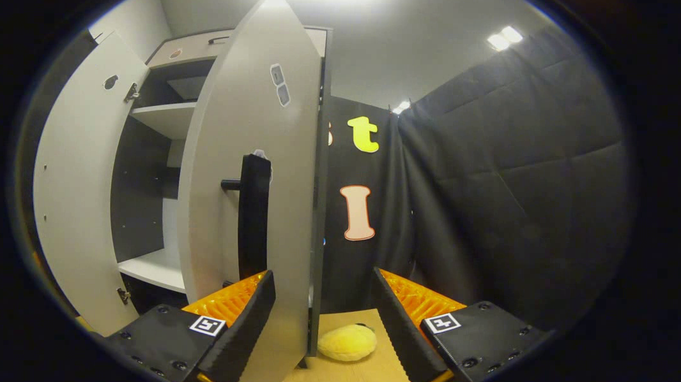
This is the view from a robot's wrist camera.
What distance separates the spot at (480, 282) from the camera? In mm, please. It's roughly 624 millimeters from the lens.
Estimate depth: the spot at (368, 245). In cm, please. It's about 97.4 centimeters away.
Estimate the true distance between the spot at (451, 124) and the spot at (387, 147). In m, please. Around 0.428 meters.
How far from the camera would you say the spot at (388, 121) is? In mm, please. It's about 1238 millimeters away.
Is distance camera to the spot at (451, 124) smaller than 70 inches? Yes.
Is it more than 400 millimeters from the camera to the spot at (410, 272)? Yes.
